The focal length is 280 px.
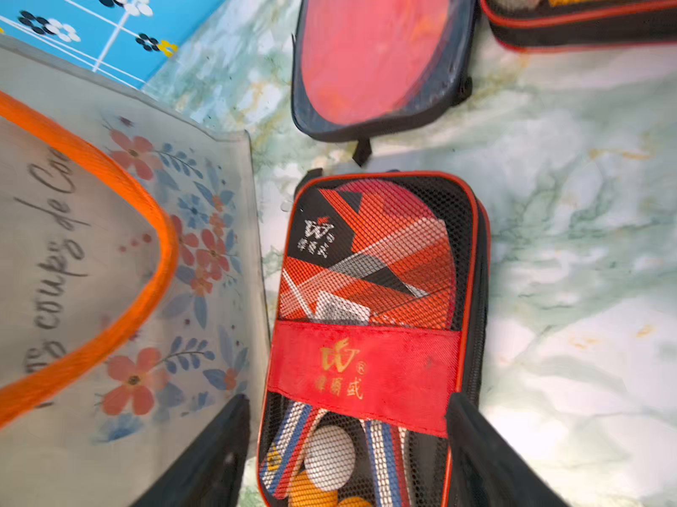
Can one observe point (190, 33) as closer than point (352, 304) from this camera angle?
No

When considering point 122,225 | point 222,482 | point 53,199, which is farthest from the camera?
point 122,225

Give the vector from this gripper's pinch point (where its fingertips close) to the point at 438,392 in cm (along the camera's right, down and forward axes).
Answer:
(5.7, 2.6, 7.0)

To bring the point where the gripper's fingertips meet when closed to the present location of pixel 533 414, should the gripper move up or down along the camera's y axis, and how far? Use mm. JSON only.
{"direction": "down", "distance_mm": 42}

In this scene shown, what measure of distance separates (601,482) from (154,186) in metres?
0.344

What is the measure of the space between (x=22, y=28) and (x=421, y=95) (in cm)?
71.8

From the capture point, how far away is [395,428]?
0.185m

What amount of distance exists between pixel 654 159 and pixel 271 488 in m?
0.330

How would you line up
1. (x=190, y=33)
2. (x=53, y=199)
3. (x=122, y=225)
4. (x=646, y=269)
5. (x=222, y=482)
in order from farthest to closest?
(x=190, y=33) > (x=122, y=225) > (x=53, y=199) > (x=646, y=269) > (x=222, y=482)

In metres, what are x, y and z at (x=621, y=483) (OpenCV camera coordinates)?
(0.148, 0.113, 0.149)

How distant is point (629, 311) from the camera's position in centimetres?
15.2

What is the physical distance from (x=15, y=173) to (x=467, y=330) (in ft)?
0.878

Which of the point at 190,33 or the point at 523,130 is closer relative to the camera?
the point at 523,130

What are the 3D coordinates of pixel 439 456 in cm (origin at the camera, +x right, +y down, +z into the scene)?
(6.1, 11.4, 17.2)

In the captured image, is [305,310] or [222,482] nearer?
[222,482]

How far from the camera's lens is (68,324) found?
16.7 centimetres

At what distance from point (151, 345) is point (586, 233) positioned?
29.1 centimetres

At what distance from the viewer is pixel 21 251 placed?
0.507 feet

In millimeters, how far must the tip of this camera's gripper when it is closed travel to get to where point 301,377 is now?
142

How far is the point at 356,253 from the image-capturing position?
21.0 centimetres

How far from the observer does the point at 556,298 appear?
170 mm

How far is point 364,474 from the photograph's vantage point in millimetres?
199

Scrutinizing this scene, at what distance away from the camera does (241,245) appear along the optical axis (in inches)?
12.32

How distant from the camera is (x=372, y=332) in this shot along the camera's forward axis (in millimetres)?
195

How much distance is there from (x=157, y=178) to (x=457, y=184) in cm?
23.4

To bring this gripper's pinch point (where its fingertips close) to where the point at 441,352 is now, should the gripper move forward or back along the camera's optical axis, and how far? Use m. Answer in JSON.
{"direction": "forward", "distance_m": 0.072}

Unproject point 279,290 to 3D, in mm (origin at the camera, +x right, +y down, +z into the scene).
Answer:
(-52, 31, 258)
